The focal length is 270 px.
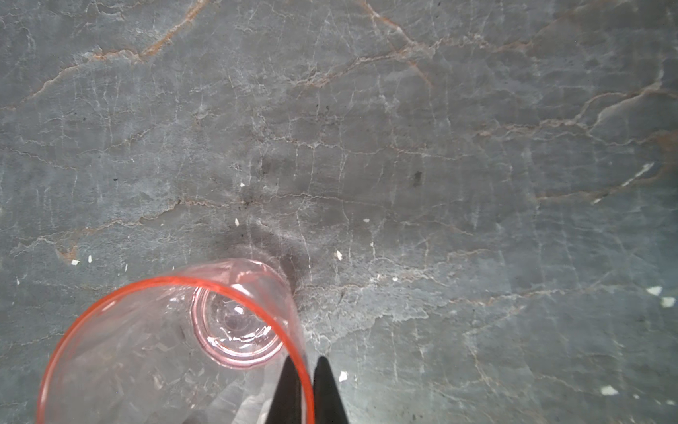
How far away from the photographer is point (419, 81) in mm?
174

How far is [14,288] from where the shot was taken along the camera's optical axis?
0.617 ft

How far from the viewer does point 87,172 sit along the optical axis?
0.189 meters

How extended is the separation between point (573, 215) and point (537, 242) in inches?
0.89

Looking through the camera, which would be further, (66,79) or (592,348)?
(66,79)

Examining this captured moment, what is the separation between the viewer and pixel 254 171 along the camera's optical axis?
7.00 inches

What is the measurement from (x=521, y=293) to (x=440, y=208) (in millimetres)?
61

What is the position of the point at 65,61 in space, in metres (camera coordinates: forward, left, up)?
(0.197, 0.226, 0.117)

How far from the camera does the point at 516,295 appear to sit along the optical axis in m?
0.162

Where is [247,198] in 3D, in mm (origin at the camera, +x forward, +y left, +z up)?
(177, 63, 8)

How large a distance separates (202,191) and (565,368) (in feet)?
0.776

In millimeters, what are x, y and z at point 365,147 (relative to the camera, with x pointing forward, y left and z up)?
(173, -15, 38)

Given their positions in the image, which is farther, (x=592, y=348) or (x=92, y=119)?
(x=92, y=119)

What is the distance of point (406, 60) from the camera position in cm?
17.5

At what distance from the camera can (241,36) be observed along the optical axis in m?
0.185

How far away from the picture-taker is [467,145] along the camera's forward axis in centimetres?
16.9

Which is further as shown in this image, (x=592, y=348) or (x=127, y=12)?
(x=127, y=12)

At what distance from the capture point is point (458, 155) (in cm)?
16.9

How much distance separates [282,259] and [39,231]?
20.5cm

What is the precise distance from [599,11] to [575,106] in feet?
0.167

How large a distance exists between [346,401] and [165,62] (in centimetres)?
25.4
